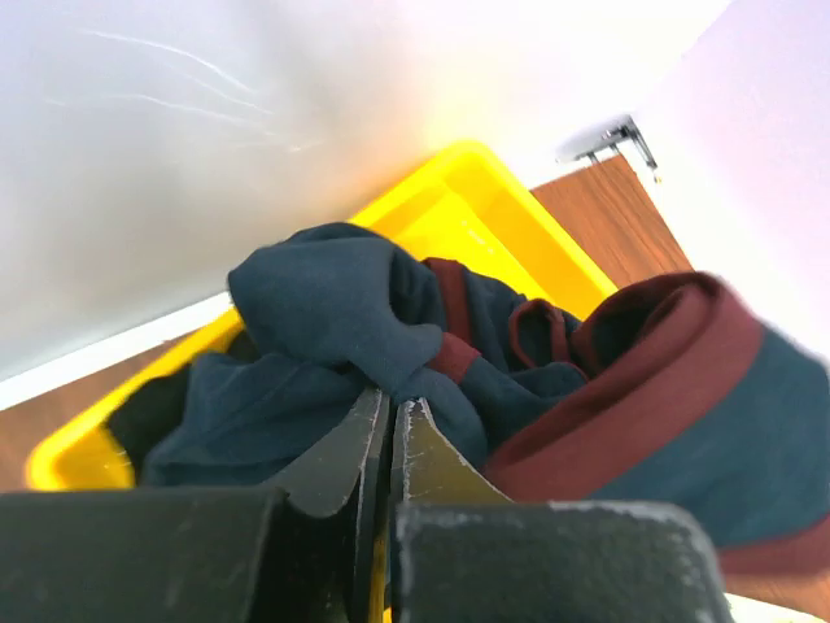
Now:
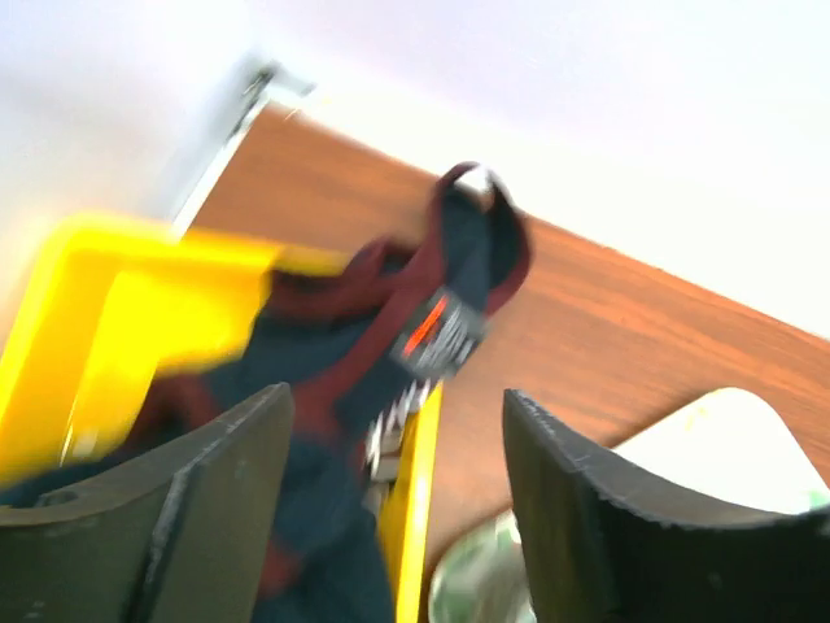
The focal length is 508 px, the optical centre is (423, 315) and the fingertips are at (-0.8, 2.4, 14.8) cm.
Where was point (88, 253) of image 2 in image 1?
[471, 171]
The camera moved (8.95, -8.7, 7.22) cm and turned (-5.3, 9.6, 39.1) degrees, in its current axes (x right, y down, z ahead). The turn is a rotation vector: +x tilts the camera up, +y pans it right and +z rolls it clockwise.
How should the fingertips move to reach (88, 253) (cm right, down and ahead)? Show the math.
Same point in image 1: (471, 171)
Lens distortion: small
Corrected for the turn = (471, 171) rotated by (5.3, -9.6, -39.1) degrees = (270, 151)
Shift in x = 270 - 88 = 182 px
Pixels from centre = 270 - 423 = -153 px
Depth = (focal length * move right - pixels from centre * move ahead) / shift = (508 * 8.95 - (-153) * 7.22) / 182 = (4546.6 - (-1104.66)) / 182 = 5651.26 / 182 = 31.1 cm
Right of the camera ~ -20.8 cm
Down from the camera ~ -3.8 cm
From the fingertips = (right, down, depth) - fingertips = (-20.8, -3.8, 31.1) - (-0.8, 2.4, 14.8) = (-20.0, -6.2, 16.3) cm
Between the fingers? no
